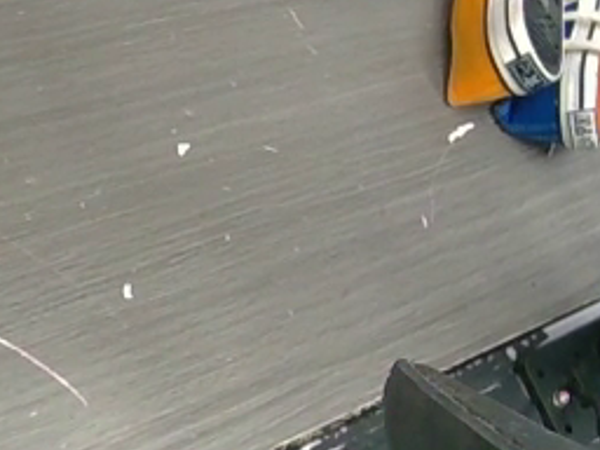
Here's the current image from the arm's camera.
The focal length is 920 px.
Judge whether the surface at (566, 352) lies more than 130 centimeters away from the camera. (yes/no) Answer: No
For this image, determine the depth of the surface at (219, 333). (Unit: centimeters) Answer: 54.4 centimeters
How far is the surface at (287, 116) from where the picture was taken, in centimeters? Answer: 63.7 centimeters
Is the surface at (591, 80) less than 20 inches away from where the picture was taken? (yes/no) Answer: No
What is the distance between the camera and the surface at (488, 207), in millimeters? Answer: 705 millimeters
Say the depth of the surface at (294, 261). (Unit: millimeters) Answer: 594 millimeters
